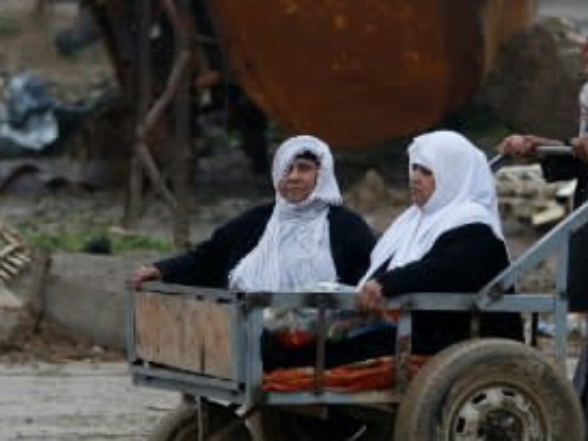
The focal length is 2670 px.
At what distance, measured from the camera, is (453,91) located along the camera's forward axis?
18.2m

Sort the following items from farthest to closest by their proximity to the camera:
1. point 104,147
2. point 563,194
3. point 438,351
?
point 104,147
point 563,194
point 438,351

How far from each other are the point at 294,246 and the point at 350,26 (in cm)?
891

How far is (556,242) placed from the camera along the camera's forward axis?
8.96 metres

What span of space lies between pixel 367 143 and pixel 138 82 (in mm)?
1645

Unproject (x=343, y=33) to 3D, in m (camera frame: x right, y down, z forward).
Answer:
(0.34, -1.28, 18.29)

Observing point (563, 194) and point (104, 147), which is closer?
point (563, 194)

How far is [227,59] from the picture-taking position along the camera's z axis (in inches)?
736

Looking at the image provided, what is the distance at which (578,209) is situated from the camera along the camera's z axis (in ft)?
29.8

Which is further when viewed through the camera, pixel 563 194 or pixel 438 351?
pixel 563 194

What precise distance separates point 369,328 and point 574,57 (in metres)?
9.97

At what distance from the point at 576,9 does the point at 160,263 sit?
3547cm

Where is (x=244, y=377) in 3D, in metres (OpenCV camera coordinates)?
(-0.16, 0.52, 8.87)

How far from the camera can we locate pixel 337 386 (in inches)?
354

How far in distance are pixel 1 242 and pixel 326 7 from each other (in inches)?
170

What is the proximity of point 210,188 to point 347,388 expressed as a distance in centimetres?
1125

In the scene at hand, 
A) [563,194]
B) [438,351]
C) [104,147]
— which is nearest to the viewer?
[438,351]

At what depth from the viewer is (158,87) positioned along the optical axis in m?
19.6

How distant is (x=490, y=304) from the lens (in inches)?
354

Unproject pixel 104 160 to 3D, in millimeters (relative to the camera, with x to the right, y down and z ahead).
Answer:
(-1424, -453, 20144)

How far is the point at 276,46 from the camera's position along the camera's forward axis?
60.6 feet

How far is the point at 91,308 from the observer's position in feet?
46.4
